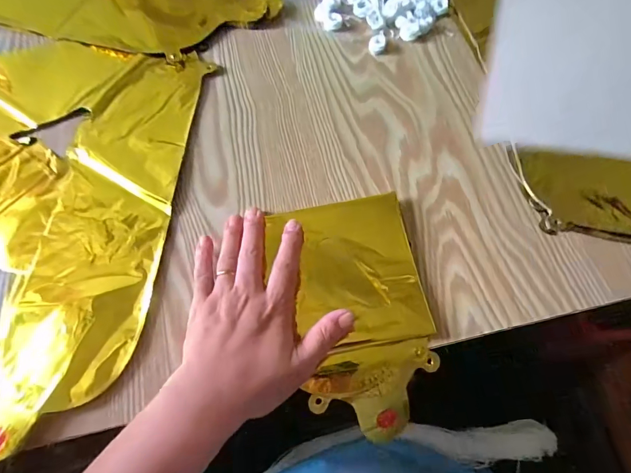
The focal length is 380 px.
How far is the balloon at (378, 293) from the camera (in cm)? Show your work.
Edge pixels: (320, 206), (388, 440)
True span ≈ 20.2 cm
Apparent span = √((388 - 320)² + (440 - 206)²) = 244 px
Distance from the camera = focal length × true span / apparent span = 380 × 20.2 / 244 = 31.5 cm
